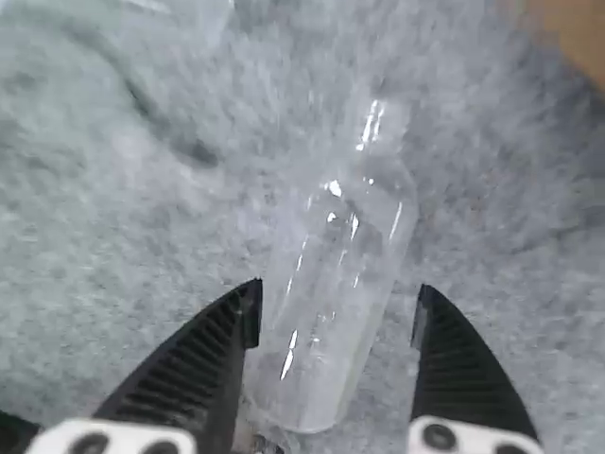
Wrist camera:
which is nearer, point column 35, row 428 or point column 102, row 149

Point column 102, row 149

which is nearer, point column 260, row 80 or point column 395, row 324

Point column 260, row 80

Straight-line distance, point column 102, row 149 to point column 260, row 80 (centimetres)? Don't use digits.

Six centimetres

need distance point column 59, row 291 to point column 395, row 324
(in centimetres) Don't use digits.

Fourteen centimetres

Checking: how far is point column 507, row 346 from point column 35, row 428 (centimetres)? Don't use digits.

Twenty-two centimetres

